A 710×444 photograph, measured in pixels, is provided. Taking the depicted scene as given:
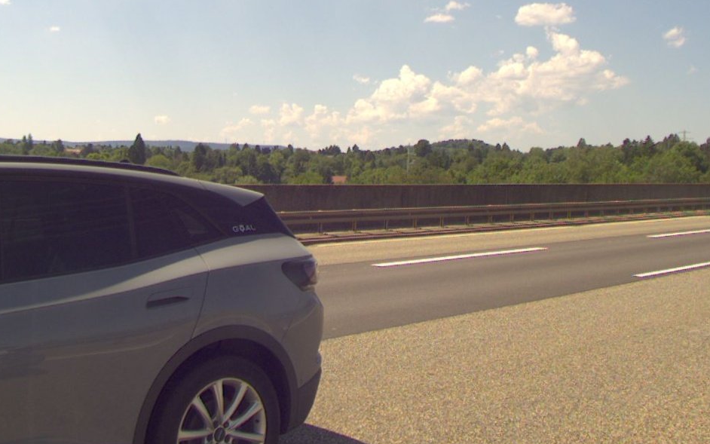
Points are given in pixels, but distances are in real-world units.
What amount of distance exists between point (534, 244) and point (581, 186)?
1415 cm

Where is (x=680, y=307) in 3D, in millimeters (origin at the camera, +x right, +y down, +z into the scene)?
(3947, 986, 9751)

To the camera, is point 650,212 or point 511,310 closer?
point 511,310

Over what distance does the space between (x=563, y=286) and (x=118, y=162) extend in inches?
361

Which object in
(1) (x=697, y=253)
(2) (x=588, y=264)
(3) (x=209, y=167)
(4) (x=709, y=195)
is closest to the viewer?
(3) (x=209, y=167)

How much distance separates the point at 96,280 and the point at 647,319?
6.44m

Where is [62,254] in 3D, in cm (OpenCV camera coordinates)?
(-121, 13, 300)

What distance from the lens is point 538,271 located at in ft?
43.0

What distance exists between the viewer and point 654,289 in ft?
36.8

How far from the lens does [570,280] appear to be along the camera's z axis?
39.3 ft

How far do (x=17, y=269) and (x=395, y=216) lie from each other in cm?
1875

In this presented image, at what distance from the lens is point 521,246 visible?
18117mm

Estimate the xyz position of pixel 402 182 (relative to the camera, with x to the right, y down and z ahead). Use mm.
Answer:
(1425, -1196, 23719)

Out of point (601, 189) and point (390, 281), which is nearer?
point (390, 281)

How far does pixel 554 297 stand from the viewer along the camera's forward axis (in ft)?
34.0

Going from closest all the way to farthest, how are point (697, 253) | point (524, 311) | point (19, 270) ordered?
point (19, 270)
point (524, 311)
point (697, 253)

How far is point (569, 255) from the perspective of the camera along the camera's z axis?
52.4 feet

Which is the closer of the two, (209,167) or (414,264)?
(209,167)

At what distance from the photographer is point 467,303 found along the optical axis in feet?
31.7

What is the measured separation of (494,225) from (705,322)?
1610 cm

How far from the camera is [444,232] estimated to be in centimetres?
2246

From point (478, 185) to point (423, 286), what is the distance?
1581 cm

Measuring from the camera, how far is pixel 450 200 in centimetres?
2552
